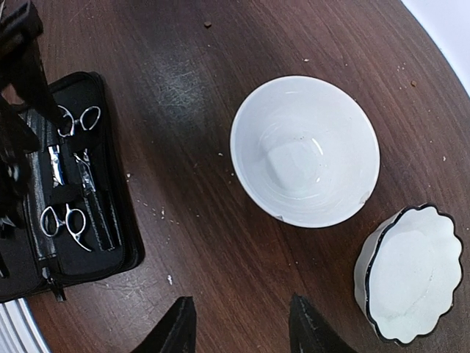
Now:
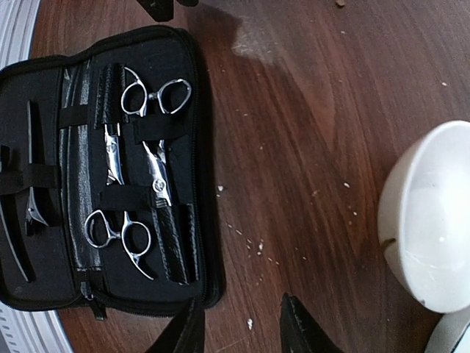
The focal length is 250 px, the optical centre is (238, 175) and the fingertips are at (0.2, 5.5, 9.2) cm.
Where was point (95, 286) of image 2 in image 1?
[53, 270]
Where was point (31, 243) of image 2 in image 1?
[4, 245]
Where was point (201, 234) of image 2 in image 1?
[117, 209]
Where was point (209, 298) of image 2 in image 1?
[131, 257]
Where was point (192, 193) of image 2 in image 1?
[107, 181]
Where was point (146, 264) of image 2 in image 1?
[85, 241]
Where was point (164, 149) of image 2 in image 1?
[87, 155]
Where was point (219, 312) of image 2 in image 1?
[143, 271]
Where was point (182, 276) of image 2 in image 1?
[109, 243]
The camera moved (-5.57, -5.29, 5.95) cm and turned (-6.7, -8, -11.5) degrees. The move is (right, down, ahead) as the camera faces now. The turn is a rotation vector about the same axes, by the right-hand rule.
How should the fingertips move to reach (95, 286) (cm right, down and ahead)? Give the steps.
Match in image 1: (53, 270)
Lens distortion: too large to triangulate
Estimated depth: about 16.0 cm
Right of the camera: about -11.3 cm
Down from the camera: about 8.7 cm
Offset = (right, down, depth) - fingertips = (-11.3, 8.7, 16.0) - (0.2, 5.5, 9.2) = (-11.5, 3.2, 6.8) cm
Between the fingers? no
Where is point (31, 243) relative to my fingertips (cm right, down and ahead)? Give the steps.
Match in image 1: (4, 245)
Lens distortion: too large to triangulate
Estimated depth: about 15.2 cm
Right of the camera: about -17.3 cm
Down from the camera: about 5.7 cm
Offset = (right, down, depth) - fingertips = (-17.3, 5.7, 15.2) - (0.2, 5.5, 9.2) = (-17.5, 0.2, 6.0) cm
Between the fingers? no
